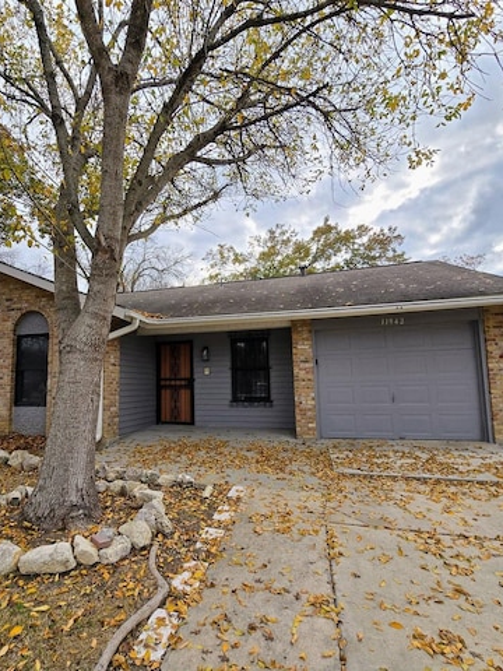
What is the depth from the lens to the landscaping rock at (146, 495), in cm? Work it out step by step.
Edges: (134, 497), (163, 495)
Actual span parallel to the image plane ~ 31.8 cm
Apparent span = sqrt((163 - 134)**2 + (497 - 495)**2) = 29 px
Focal length ~ 370 px
Distance = focal length * actual span / apparent span = 370 * 31.8 / 29 = 405.7 cm
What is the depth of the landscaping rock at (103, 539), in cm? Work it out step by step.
Edges: (93, 544), (115, 529)
Actual span parallel to the image plane ~ 21.9 cm
Apparent span = sqrt((115 - 93)**2 + (544 - 529)**2) = 27 px
Distance = focal length * actual span / apparent span = 370 * 21.9 / 27 = 300.1 cm
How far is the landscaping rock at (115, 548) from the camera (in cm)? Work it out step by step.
Edges: (100, 563), (129, 539)
Actual span parallel to the image plane ~ 29.8 cm
Apparent span = sqrt((129 - 100)**2 + (563 - 539)**2) = 38 px
Distance = focal length * actual span / apparent span = 370 * 29.8 / 38 = 290.2 cm
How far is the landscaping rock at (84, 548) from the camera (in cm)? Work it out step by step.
Edges: (81, 535), (81, 565)
Actual span parallel to the image plane ~ 23.0 cm
Apparent span = 565 - 535 = 30 px
Distance = focal length * actual span / apparent span = 370 * 23.0 / 30 = 283.7 cm
